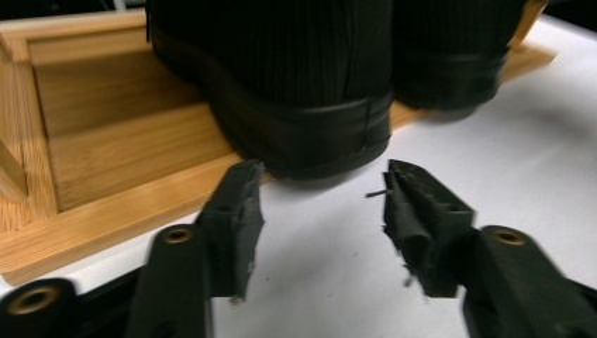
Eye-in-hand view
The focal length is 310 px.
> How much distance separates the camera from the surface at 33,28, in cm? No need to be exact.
Approximately 24 cm
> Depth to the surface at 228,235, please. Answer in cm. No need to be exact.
Approximately 7 cm
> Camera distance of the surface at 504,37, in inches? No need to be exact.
Approximately 8 in
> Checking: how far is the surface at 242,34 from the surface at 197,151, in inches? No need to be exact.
Approximately 3 in
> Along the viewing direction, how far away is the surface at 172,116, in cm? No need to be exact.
Approximately 19 cm
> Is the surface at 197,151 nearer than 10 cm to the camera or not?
No
